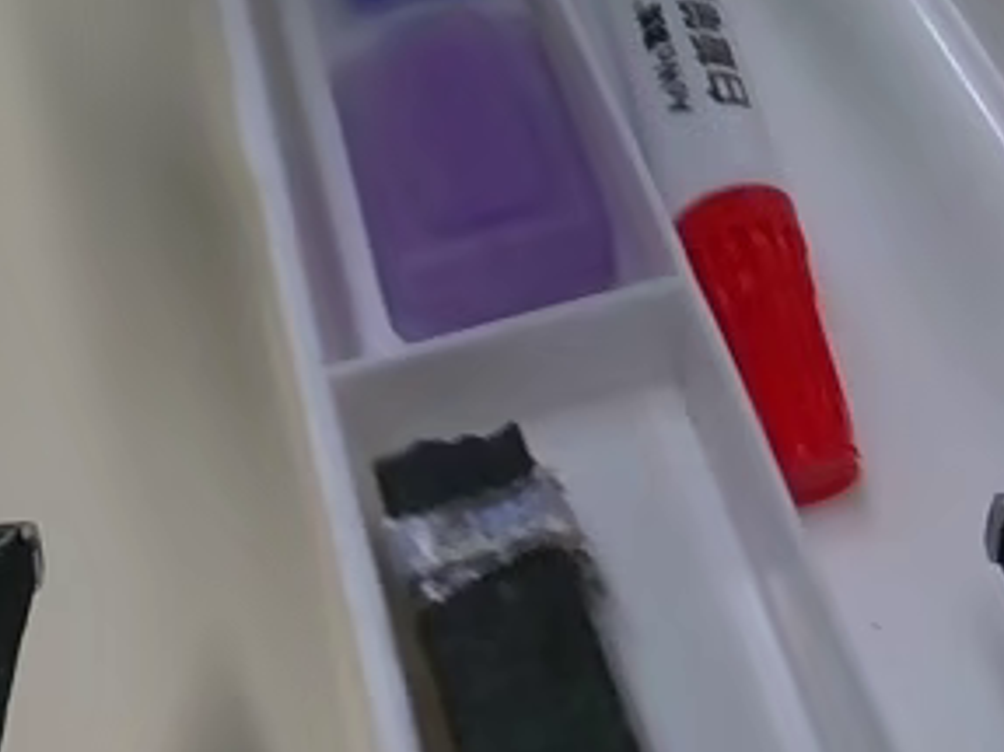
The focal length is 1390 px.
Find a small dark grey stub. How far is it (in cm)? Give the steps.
Location: (515, 652)
Edge pixels: (428, 675), (600, 630)
Span in pixels = sqrt((600 - 428)^2 + (675 - 630)^2) = 178 px
True span ≈ 1.7 cm
Distance from the camera = focal length * true span / span in pixels = 1390 * 1.7 / 178 = 13.3 cm
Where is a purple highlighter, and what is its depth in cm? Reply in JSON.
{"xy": [442, 106], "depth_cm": 16.2}
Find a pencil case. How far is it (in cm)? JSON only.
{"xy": [928, 732], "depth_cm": 12.6}
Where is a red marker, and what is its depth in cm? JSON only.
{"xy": [694, 68], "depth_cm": 16.0}
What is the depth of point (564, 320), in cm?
14.7
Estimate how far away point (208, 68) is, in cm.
18.5
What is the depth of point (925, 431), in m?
0.142
